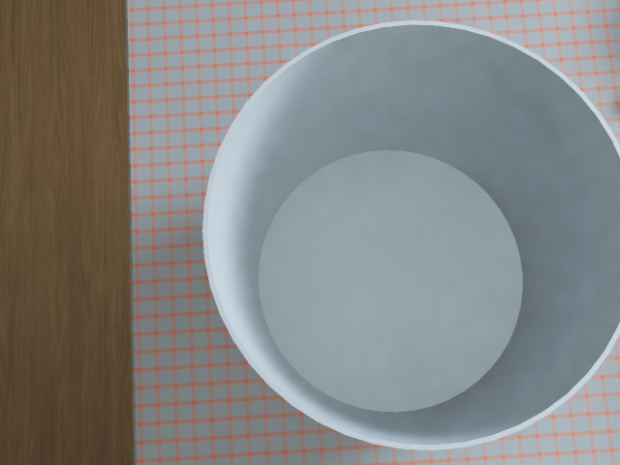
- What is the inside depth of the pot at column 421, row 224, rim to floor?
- 0.161 metres.
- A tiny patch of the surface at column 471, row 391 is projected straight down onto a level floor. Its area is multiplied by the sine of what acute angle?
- 10 deg.
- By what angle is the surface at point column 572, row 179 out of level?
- 88 deg.
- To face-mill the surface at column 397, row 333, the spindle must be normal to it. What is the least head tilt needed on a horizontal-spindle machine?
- 90 deg.
